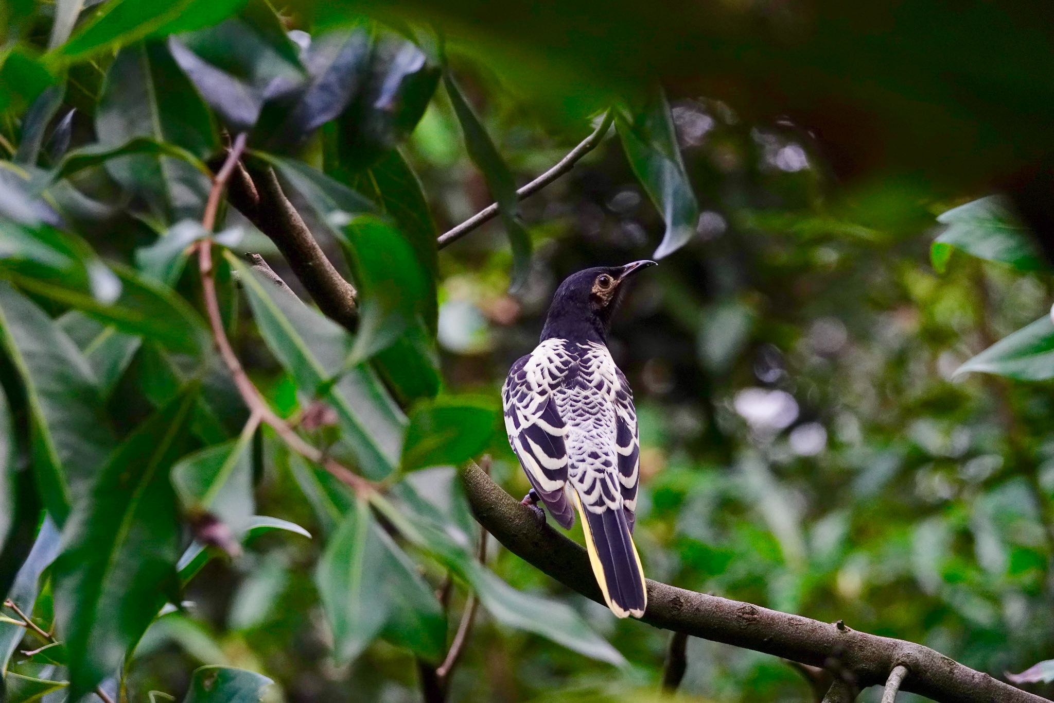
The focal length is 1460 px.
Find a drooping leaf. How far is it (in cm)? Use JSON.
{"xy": [319, 368], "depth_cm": 80.1}
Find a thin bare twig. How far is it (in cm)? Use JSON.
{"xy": [229, 350], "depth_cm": 78.2}
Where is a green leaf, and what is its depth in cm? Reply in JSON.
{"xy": [499, 590], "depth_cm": 74.5}
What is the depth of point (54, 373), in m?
0.78
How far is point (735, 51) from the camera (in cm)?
50.3
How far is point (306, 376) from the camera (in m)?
0.79
